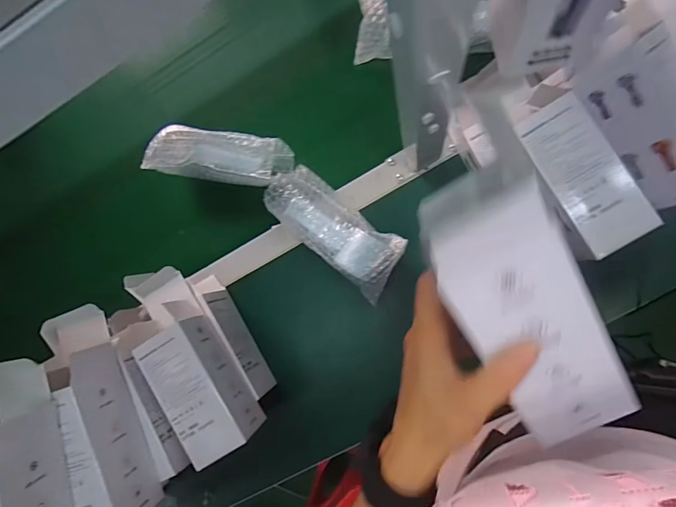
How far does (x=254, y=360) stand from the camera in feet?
1.901

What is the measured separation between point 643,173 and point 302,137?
19.46 inches

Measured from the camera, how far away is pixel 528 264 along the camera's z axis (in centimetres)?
21.9

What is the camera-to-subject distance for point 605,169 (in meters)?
0.386

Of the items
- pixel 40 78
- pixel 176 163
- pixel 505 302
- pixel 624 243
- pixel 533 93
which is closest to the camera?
pixel 505 302

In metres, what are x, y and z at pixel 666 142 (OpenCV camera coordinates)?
(0.308, -0.104, 0.358)

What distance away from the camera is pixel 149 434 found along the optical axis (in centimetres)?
48.5

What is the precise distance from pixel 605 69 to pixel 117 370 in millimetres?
611

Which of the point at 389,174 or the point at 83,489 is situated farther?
the point at 389,174

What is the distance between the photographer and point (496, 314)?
228 mm

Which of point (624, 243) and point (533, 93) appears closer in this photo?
point (624, 243)

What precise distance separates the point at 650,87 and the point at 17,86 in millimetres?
796

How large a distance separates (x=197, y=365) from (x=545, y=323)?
38.8 centimetres

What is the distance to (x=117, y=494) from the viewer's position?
16.72 inches

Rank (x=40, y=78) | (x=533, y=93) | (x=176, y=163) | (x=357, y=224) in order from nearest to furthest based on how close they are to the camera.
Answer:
(x=533, y=93) < (x=357, y=224) < (x=176, y=163) < (x=40, y=78)

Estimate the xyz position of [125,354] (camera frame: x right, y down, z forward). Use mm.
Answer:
(-258, 124, 503)

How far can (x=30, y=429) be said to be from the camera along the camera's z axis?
39.2 centimetres

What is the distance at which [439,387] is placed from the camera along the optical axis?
274 millimetres

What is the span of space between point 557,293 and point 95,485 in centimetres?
46.7

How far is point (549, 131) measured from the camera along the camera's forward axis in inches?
15.60

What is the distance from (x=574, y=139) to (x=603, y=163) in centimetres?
3.7

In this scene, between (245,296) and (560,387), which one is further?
(245,296)

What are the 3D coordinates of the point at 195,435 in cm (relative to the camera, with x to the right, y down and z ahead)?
(-16.4, 21.3, 47.7)
